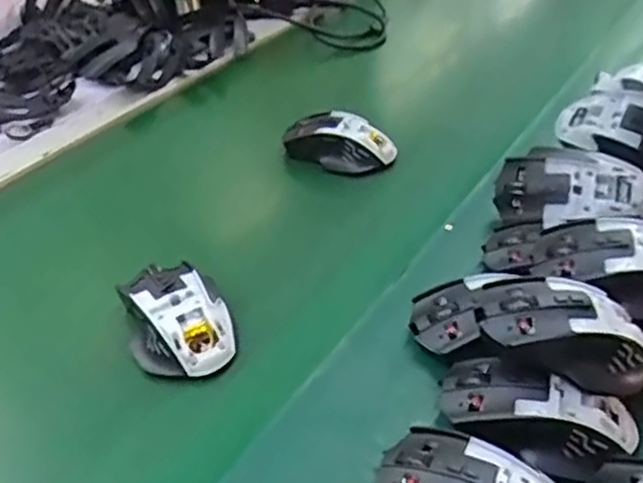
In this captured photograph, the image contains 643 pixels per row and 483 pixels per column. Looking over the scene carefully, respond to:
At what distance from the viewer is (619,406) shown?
42.3 centimetres

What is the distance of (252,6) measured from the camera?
1.039m

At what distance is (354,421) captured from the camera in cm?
44.6

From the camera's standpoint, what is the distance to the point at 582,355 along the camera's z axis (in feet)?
1.318

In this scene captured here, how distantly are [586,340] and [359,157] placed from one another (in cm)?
34.2

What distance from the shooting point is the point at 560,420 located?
394mm

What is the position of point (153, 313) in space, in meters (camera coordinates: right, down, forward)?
(-0.119, 0.051, 0.480)

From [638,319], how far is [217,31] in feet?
2.325

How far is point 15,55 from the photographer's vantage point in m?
0.921

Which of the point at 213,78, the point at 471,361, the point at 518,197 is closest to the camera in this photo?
the point at 471,361

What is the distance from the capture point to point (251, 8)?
3.409ft

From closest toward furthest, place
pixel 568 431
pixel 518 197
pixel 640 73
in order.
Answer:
pixel 568 431, pixel 518 197, pixel 640 73

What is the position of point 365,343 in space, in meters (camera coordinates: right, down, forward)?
(0.032, 0.075, 0.495)

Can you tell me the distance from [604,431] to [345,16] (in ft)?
2.787

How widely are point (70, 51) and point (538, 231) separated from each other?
26.54 inches

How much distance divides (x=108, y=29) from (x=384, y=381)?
72.6 cm

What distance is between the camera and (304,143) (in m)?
0.699

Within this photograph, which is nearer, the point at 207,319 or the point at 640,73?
the point at 207,319

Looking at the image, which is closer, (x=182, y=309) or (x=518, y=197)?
(x=182, y=309)

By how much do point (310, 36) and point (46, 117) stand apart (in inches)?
14.89

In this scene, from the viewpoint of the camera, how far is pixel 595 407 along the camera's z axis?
413 mm

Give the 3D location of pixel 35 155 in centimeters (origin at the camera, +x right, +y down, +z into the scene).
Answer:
(-30.4, -9.2, 72.3)

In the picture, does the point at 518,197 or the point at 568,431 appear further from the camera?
the point at 518,197
